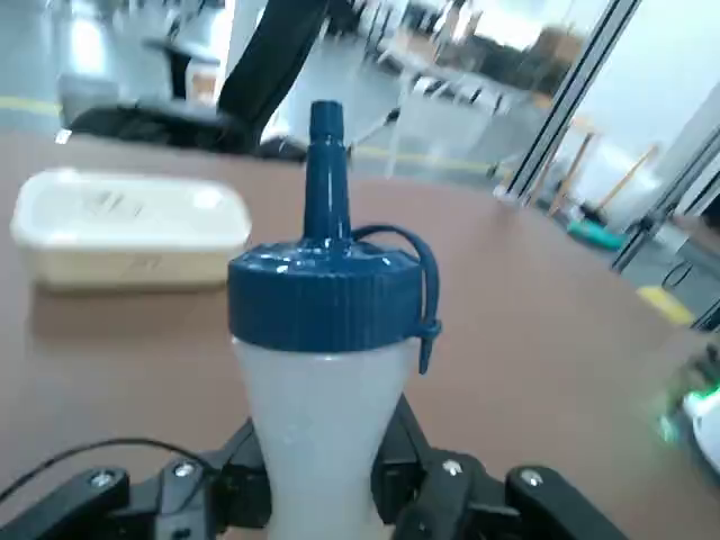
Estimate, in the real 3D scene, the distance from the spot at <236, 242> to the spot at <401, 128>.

237.1 cm

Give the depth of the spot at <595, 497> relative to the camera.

40.1 cm

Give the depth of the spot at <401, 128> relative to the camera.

262.0 cm

